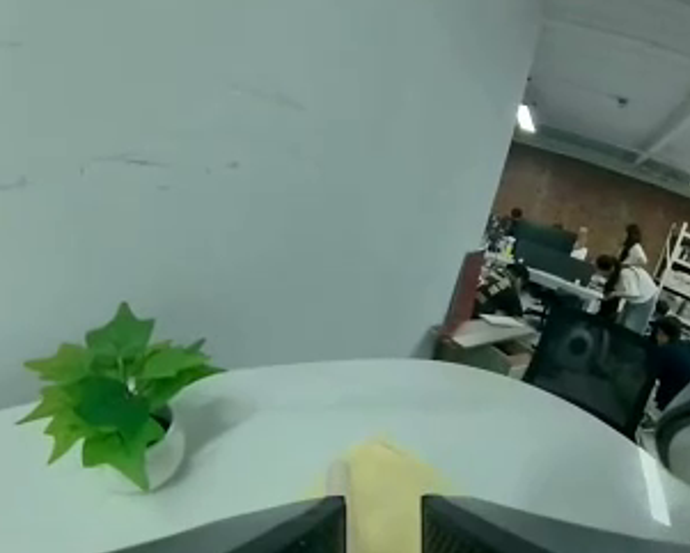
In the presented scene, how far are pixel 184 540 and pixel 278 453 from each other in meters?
0.186

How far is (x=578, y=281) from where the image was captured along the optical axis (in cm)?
310.2

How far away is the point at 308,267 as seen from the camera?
57.0 centimetres

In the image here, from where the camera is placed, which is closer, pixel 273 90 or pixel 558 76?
pixel 273 90

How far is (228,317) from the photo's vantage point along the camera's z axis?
0.448 meters

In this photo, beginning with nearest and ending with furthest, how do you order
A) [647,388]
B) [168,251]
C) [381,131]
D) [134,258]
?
[134,258] < [168,251] < [381,131] < [647,388]

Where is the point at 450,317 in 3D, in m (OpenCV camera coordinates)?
(0.511, 0.194, 1.620)

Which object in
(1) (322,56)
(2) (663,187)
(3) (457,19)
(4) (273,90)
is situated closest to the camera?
(4) (273,90)

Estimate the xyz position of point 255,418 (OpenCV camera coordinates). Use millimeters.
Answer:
(-76, 115, 268)

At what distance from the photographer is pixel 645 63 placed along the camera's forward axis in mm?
2182

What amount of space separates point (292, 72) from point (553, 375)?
126.7 centimetres

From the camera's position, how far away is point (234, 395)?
0.291m

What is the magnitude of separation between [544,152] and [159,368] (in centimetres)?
568.0

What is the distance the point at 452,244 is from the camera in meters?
1.280

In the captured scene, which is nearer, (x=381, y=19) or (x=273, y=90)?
(x=273, y=90)

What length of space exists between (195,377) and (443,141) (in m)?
0.883

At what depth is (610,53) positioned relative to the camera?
91.59 inches

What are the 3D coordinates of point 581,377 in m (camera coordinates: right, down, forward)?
(0.870, 0.353, 1.061)

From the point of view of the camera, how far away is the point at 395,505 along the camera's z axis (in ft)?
0.644

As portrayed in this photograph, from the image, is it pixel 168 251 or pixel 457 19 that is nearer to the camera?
pixel 168 251

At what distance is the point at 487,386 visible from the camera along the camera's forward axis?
14.90 inches

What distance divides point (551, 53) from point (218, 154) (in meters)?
3.801

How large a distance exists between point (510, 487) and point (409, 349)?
1001 millimetres
